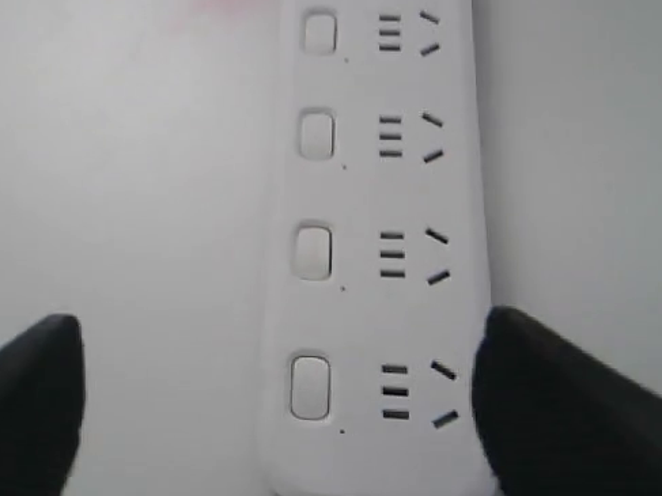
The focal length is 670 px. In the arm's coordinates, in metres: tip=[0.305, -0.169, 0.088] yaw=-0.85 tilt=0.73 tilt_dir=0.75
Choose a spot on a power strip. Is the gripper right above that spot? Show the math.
Power strip: at (378, 268)
Where the gripper would land: (286, 417)
Error right in the picture ~ 0.030 m
Error up in the picture ~ 0.044 m
Picture right, in the arm's axes = (cos(yaw), sin(yaw)) = (cos(-0.85), sin(-0.85)) = (0.660, -0.751)
Picture up, in the arm's axes = (-sin(yaw), cos(yaw)) = (0.751, 0.660)
Move = error right * picture right + error up * picture up = 0.030 * (0.660, -0.751) + 0.044 * (0.751, 0.660) = (0.053, 0.007) m
Target = tip + move = (0.305, -0.169) + (0.053, 0.007) = (0.358, -0.162) m
Distance to move = sqrt(0.053**2 + 0.007**2) = 0.053 m
Lined up (within 0.02 m)? 0.053 >= 0.02, so no
